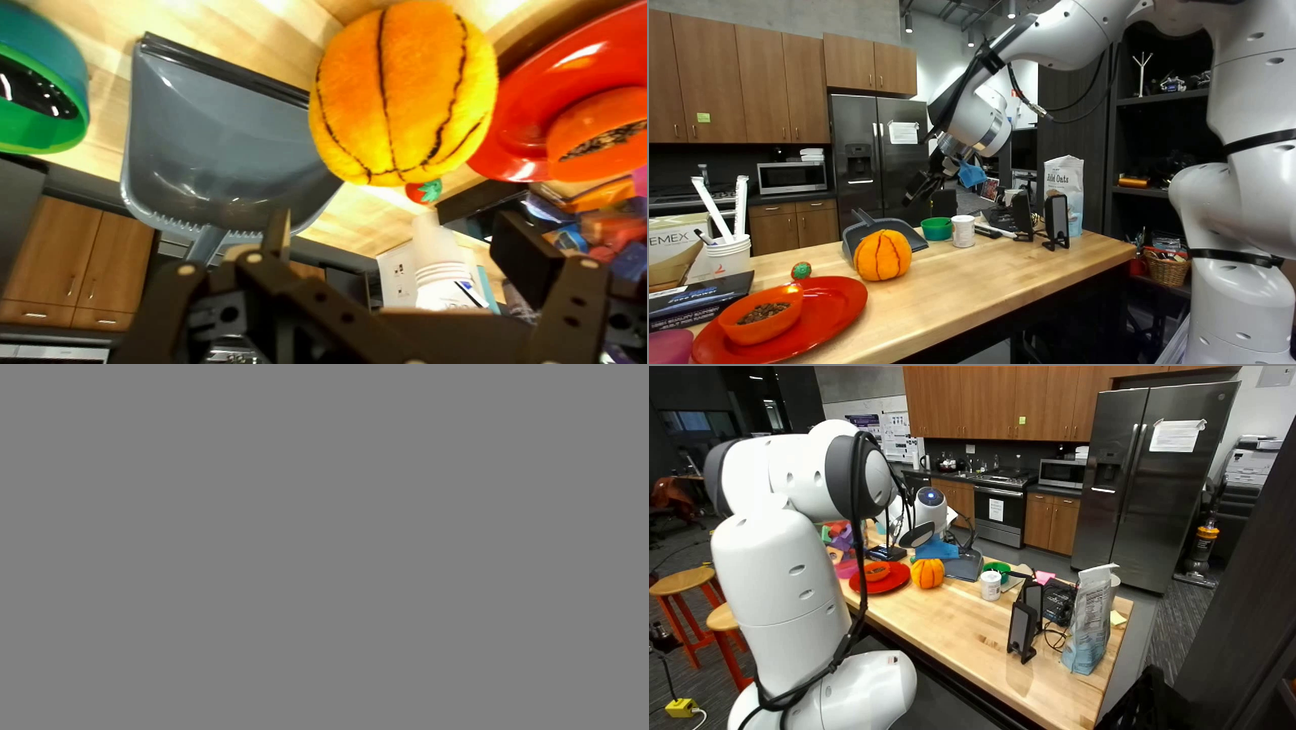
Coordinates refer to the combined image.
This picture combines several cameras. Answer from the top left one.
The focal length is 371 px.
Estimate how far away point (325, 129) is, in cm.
25.5
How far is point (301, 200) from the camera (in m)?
0.444
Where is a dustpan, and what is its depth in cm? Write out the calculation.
Position in the image: (222, 137)
Edges: (128, 121), (333, 197)
Size in the image = sqrt((333 - 128)^2 + (197 - 121)^2) = 219 px
Real size ≈ 21.6 cm
Depth = focal length * real size / size in the image = 371 * 21.6 / 219 = 36.6 cm
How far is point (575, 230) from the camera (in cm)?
55.9
